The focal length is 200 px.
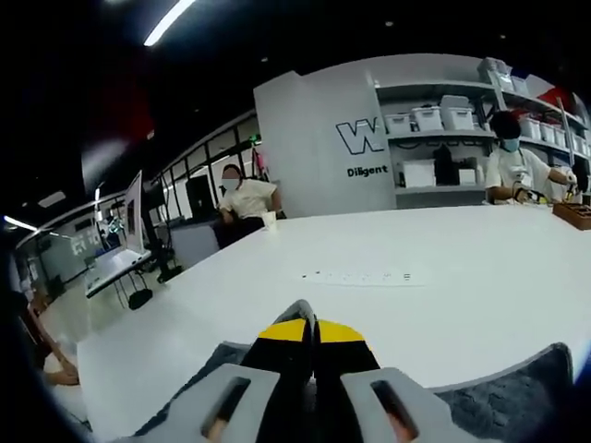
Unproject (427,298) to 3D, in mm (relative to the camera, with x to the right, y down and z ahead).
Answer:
(201, 114, 267)

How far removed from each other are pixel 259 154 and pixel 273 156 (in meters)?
0.208

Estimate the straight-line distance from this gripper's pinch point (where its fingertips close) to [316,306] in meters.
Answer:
0.213

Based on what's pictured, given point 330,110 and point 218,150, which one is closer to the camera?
point 330,110

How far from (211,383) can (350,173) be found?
102.09 inches

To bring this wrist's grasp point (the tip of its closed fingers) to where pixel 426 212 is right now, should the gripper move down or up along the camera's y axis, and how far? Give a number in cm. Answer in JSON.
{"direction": "up", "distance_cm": 13.0}

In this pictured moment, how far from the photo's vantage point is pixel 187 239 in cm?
217.9

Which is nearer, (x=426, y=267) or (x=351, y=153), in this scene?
(x=426, y=267)

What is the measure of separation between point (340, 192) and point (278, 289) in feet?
7.535

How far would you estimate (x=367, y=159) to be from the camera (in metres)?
2.297

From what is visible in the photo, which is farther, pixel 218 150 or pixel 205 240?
pixel 218 150

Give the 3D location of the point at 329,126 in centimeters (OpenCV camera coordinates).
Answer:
(29.5, -136.6, 230.8)

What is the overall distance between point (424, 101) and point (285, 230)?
233.9 centimetres

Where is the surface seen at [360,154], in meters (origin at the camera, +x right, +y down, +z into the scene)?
(0.691, -0.974, 2.310)

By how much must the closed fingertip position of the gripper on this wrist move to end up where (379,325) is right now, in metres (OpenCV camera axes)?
(0.094, 0.083, 0.119)

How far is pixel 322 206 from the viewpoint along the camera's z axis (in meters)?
2.599

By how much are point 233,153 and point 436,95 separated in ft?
12.117

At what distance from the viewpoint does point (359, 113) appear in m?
2.124

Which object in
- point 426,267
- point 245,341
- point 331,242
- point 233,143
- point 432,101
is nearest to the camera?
point 245,341

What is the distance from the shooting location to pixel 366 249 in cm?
51.0

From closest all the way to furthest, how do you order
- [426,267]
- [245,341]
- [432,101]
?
[245,341] < [426,267] < [432,101]

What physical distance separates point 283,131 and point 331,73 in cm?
111.9

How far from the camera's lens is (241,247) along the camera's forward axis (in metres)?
0.753

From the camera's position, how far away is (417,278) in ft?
1.081

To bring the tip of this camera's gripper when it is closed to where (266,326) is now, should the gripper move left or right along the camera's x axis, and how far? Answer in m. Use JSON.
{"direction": "left", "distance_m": 0.079}

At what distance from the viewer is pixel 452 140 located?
5.702 feet

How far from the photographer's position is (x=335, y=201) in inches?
102.93
